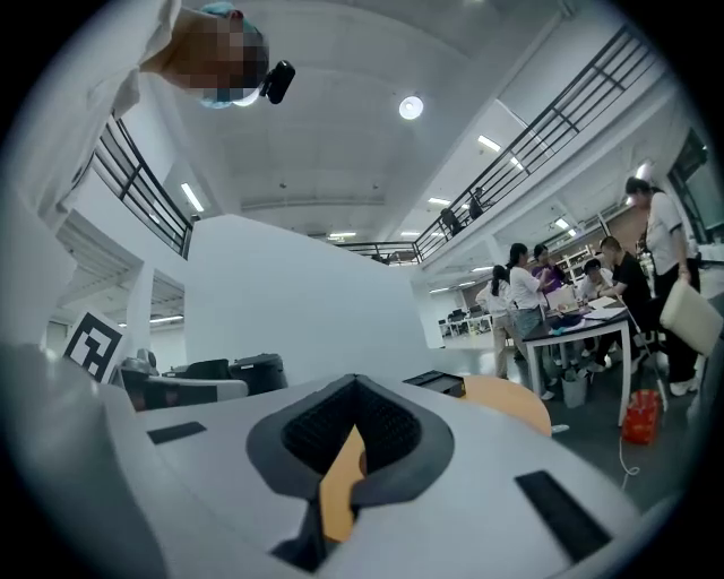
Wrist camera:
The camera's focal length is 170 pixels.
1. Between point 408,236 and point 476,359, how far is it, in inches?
about 246.9 in
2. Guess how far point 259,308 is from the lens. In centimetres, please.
about 217.3 cm
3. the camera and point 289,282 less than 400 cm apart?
yes
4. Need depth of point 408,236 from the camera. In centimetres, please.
about 789.8 cm
